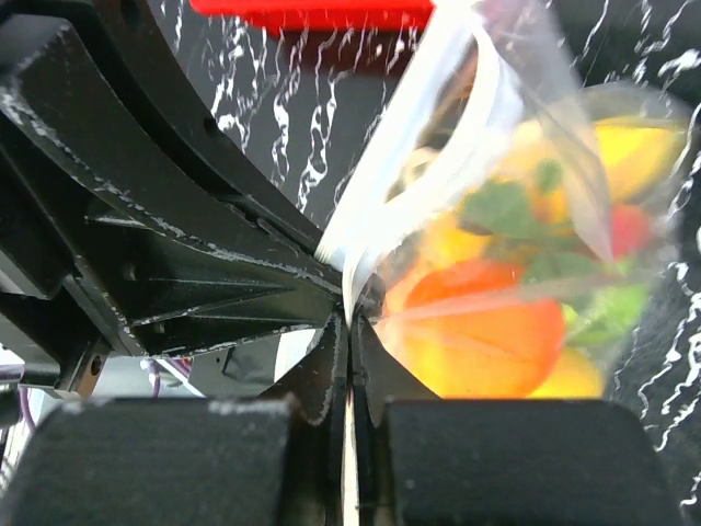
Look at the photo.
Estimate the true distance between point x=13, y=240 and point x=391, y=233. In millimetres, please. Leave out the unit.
94
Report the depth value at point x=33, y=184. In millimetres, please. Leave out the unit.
81
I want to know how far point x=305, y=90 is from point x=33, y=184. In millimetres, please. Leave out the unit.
391
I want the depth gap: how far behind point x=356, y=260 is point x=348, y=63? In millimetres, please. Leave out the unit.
274
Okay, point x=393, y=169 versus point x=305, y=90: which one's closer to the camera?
point x=393, y=169
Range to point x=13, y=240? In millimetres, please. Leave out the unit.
85
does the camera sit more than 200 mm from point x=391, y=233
no
